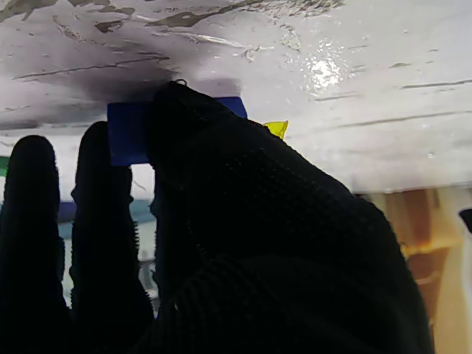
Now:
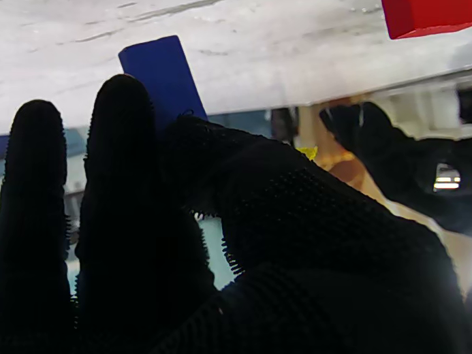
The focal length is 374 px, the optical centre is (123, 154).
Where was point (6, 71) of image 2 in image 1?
hidden
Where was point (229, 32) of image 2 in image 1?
[391, 137]
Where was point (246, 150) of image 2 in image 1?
on the gripper
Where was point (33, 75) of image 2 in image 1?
hidden
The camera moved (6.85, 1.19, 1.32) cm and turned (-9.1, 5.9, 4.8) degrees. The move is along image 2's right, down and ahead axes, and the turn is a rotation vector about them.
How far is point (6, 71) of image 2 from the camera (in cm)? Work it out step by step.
In image 1: hidden, so can't triangulate
Depth ≈ 20.5 cm
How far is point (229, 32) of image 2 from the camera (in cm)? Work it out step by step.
In image 1: (391, 137)
Lens distortion: small
Without the rotation = (391, 137) rotated by (9.1, -5.9, -4.8) degrees = (337, 60)
Disparity in x = 337 − 229 = 108 px
Pixels from centre = 337 − 123 = 214 px
Depth = (focal length × move right − pixels from centre × move ahead) ÷ disparity = (374 × 6.85 − 214 × 1.32) ÷ 108 = (2561.9 − 282.48) ÷ 108 = 2279.42 ÷ 108 = 21.1 cm
